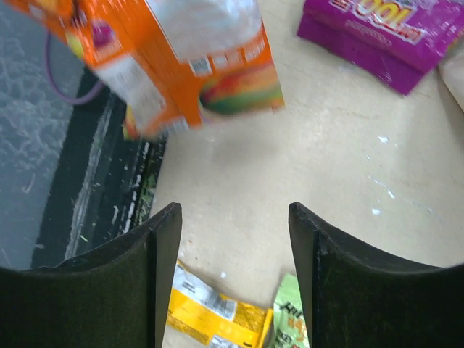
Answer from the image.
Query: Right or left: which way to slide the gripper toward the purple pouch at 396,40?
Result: Right.
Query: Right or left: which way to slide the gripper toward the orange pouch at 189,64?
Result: Left.
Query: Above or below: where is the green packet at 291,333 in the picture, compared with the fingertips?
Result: Below.
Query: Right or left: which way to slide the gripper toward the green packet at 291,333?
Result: Right.
